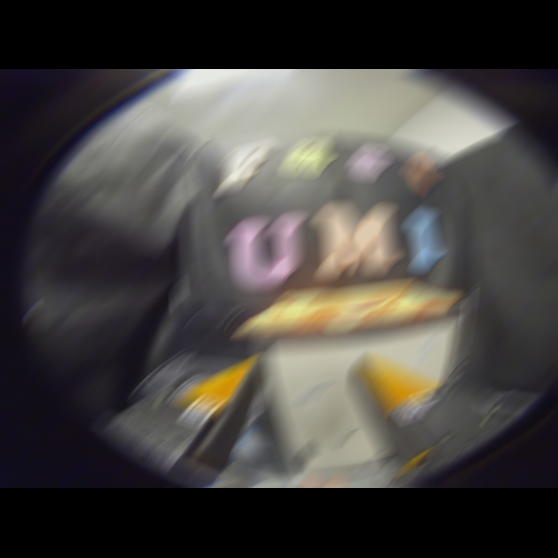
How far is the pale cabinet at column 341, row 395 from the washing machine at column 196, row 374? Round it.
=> Around 21 in
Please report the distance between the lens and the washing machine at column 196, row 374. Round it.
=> Around 21 in
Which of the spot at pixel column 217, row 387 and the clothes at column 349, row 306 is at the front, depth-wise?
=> The spot at pixel column 217, row 387
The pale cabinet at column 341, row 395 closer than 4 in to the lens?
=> No
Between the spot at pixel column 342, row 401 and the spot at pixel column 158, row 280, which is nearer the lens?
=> The spot at pixel column 342, row 401
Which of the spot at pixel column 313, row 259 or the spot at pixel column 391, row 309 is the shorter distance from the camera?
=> The spot at pixel column 391, row 309
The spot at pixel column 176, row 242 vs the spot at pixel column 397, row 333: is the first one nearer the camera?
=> No
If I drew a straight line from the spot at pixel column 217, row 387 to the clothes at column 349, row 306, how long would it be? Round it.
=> Around 9 in
